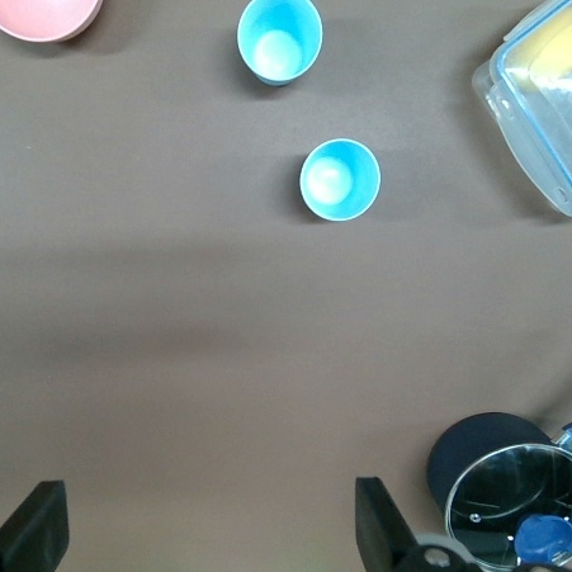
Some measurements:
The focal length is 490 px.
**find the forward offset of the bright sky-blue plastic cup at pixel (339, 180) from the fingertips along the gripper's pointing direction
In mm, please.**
Ignoring sideways offset, the bright sky-blue plastic cup at pixel (339, 180) is ahead of the fingertips along the approach axis by 394mm.

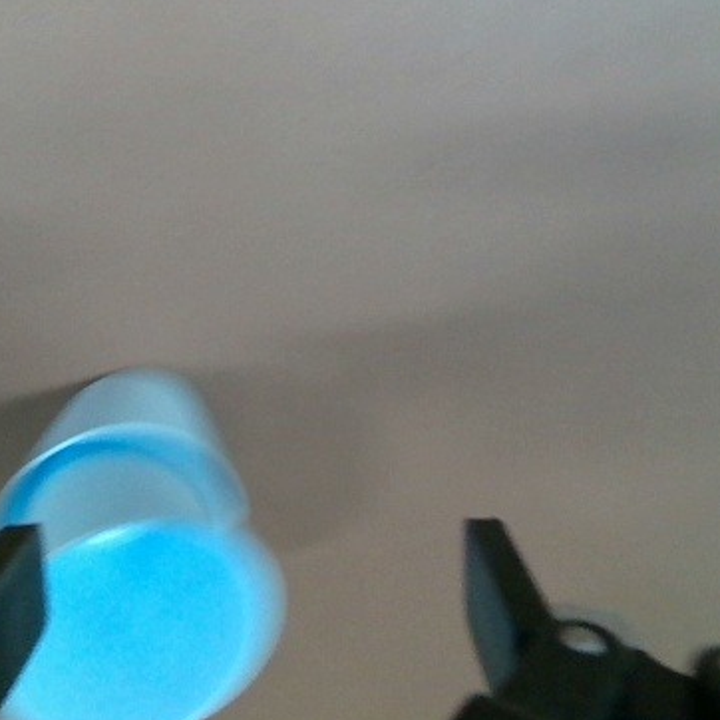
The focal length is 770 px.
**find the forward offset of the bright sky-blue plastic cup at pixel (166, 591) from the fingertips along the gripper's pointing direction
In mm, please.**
Ignoring sideways offset, the bright sky-blue plastic cup at pixel (166, 591) is ahead of the fingertips along the approach axis by 36mm.

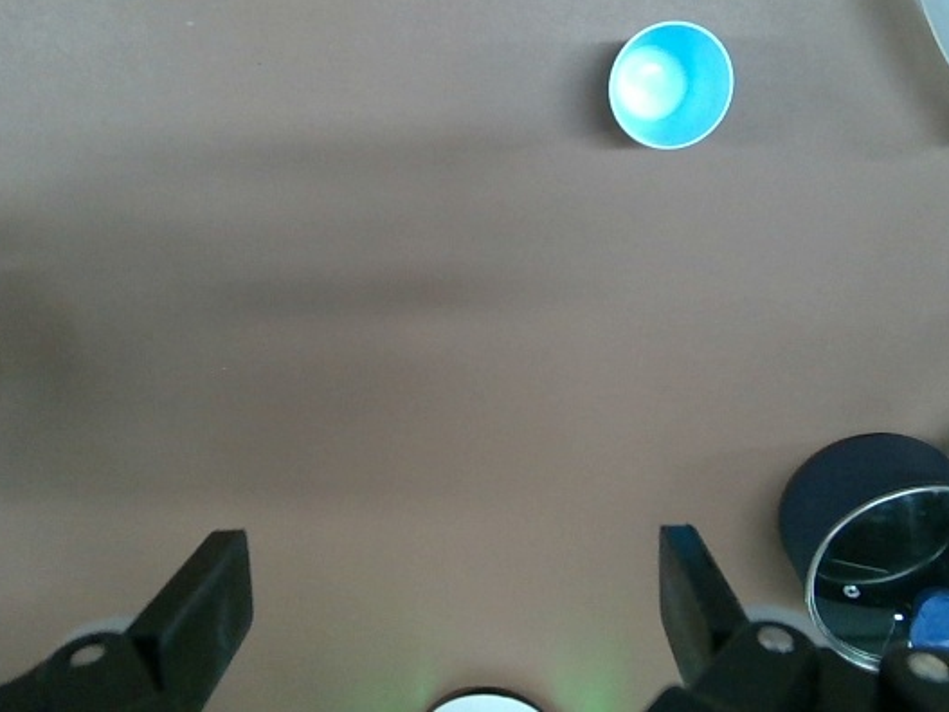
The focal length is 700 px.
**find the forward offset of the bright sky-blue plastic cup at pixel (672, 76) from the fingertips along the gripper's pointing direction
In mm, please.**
Ignoring sideways offset, the bright sky-blue plastic cup at pixel (672, 76) is ahead of the fingertips along the approach axis by 352mm.

